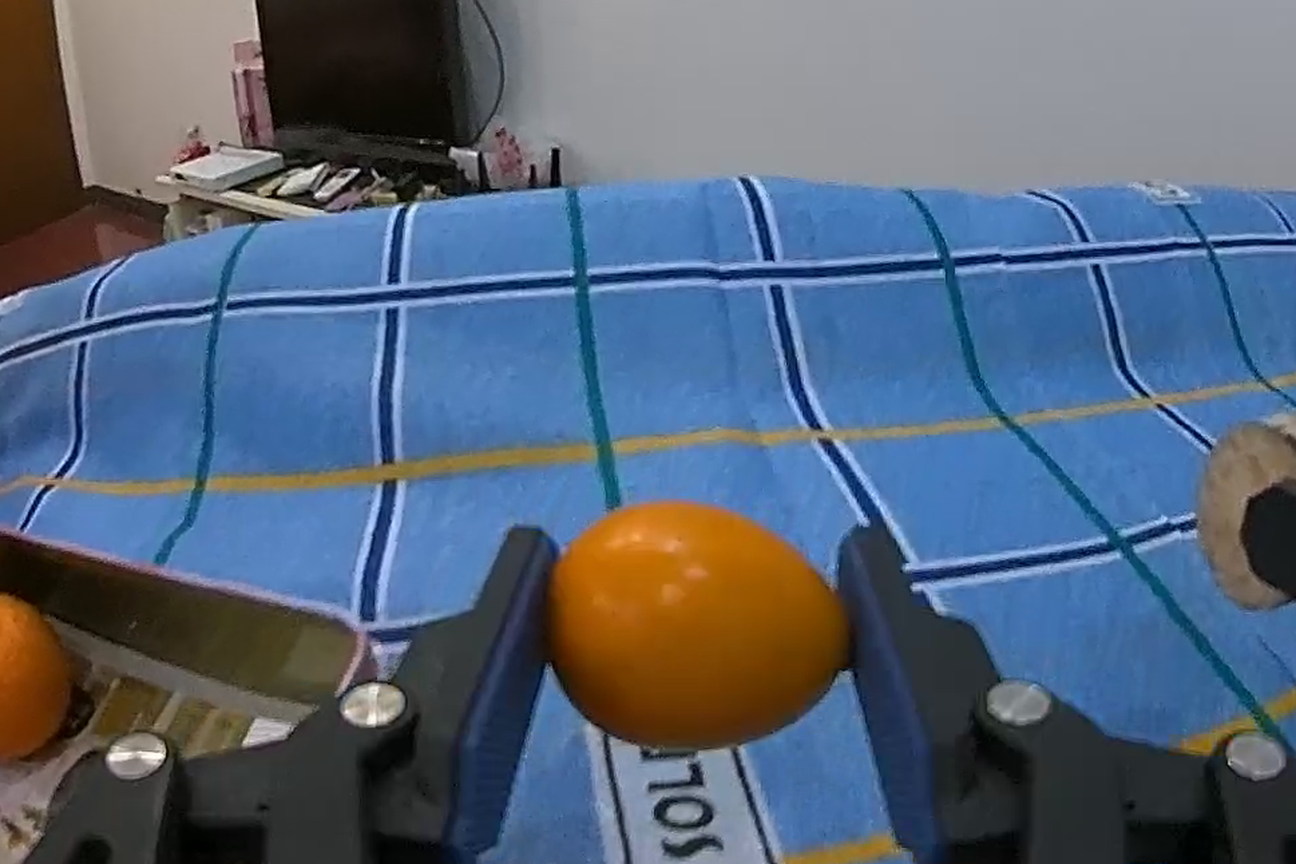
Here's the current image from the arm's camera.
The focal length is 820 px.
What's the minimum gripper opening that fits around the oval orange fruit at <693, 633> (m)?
0.039 m
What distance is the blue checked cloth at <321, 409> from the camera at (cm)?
28.1 cm
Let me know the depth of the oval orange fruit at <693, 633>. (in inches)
3.7 in
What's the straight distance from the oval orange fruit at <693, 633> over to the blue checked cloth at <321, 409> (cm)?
23.4 cm
